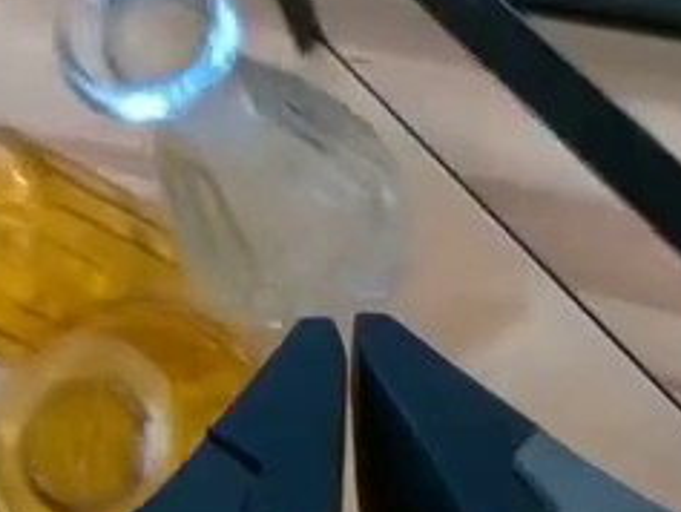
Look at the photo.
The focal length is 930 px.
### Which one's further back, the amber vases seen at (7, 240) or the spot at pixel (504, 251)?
The spot at pixel (504, 251).

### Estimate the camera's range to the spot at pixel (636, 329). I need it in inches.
About 12.7 in.

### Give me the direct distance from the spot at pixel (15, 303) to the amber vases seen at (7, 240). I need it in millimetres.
About 19 mm.

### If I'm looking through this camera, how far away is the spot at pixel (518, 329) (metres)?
About 0.284 m.

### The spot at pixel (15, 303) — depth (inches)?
About 8.8 in.

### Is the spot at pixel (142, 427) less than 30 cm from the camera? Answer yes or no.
Yes.

